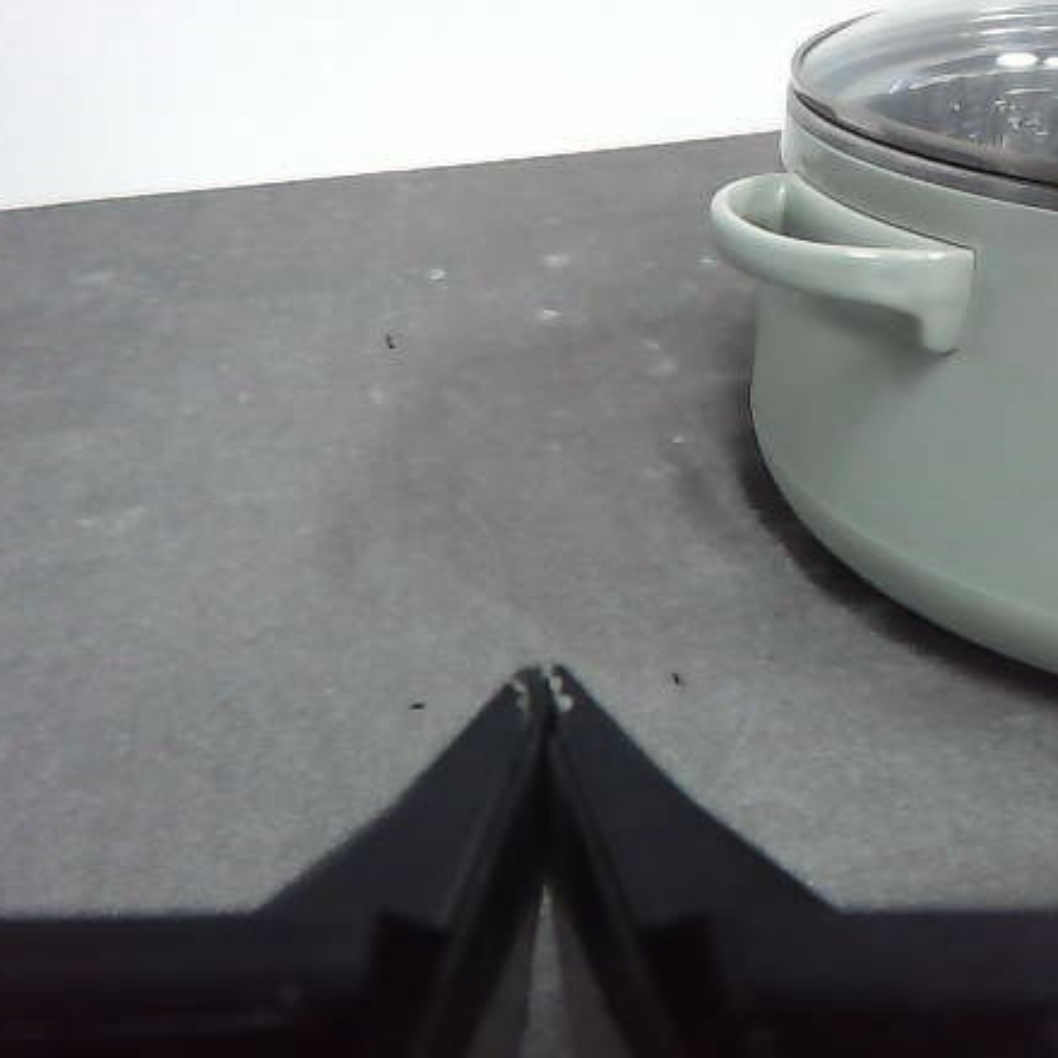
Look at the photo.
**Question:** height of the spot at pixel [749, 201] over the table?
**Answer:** 120 mm

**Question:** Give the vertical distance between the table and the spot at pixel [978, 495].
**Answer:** 63 mm

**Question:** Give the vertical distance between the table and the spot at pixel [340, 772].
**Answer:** 0 mm

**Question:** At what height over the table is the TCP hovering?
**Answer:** 122 mm

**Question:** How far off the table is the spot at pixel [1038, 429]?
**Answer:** 85 mm

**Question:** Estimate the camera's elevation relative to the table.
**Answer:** 216 mm

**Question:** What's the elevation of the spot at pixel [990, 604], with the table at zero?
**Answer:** 33 mm

